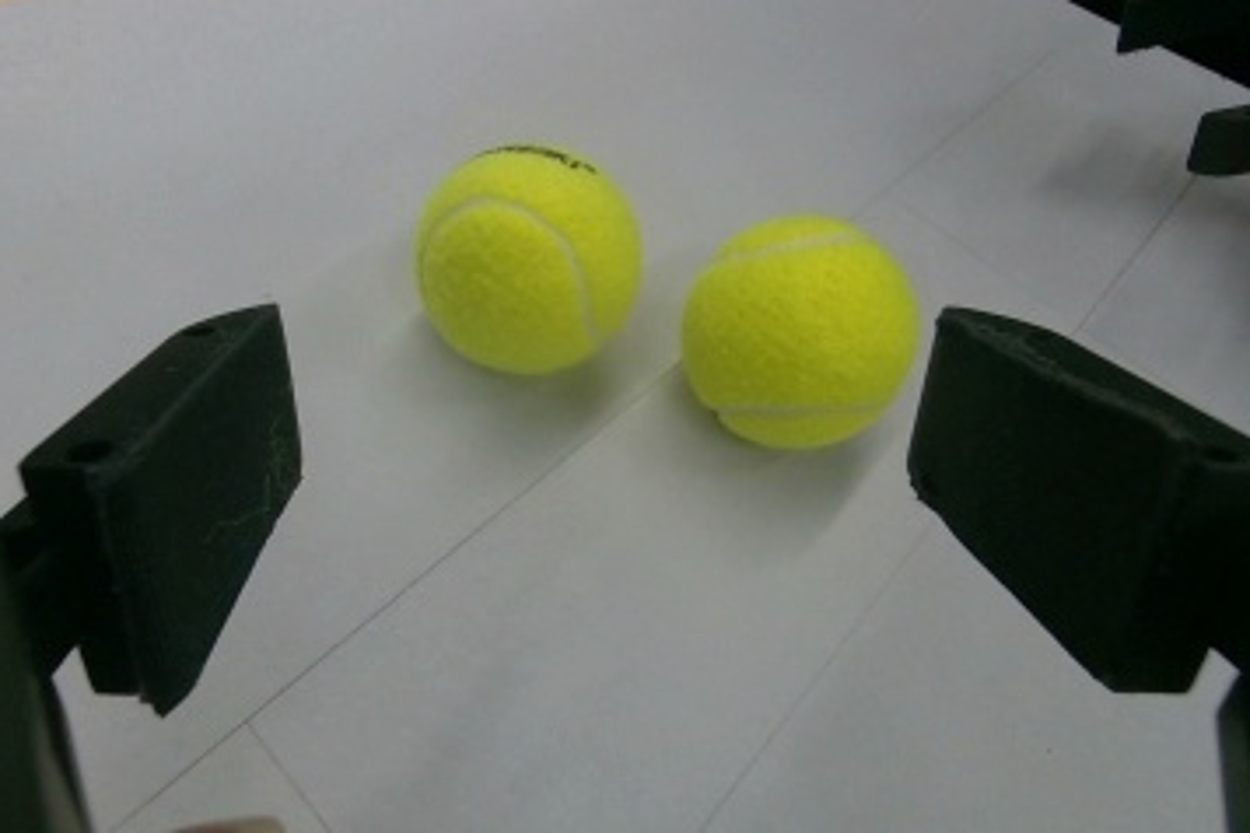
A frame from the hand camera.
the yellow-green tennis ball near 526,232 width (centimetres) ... 6.0
